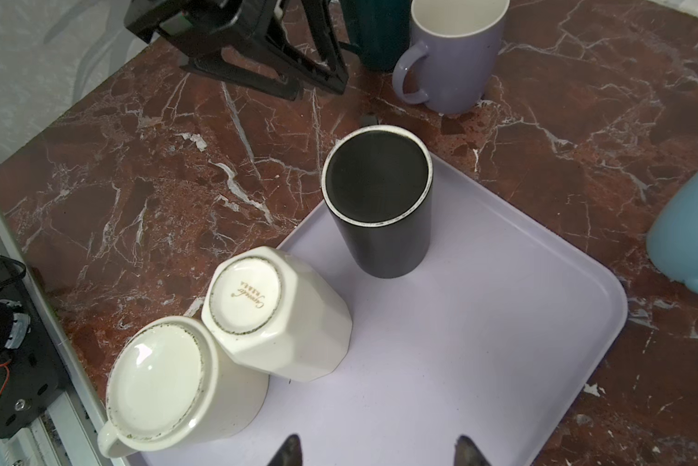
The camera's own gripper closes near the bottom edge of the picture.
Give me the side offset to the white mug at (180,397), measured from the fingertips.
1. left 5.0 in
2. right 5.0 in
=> 1.
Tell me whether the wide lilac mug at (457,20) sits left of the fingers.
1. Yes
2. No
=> 2.
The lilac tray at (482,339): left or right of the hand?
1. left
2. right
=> 2.
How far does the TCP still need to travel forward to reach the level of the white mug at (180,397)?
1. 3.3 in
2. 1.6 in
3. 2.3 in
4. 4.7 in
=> 1.
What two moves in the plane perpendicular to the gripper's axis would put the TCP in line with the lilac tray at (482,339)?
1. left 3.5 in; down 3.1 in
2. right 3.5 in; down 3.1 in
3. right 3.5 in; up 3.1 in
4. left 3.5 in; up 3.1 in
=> 2.
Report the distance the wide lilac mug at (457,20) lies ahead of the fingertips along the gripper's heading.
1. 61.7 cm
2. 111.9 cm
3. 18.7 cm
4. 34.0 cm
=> 4.
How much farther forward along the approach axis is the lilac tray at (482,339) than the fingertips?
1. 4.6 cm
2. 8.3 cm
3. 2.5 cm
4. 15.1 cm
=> 4.
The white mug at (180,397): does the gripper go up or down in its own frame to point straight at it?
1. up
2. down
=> 2.
